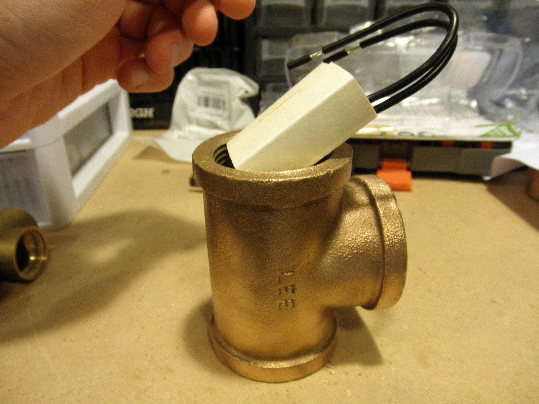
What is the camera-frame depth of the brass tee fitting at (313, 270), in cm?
16.8
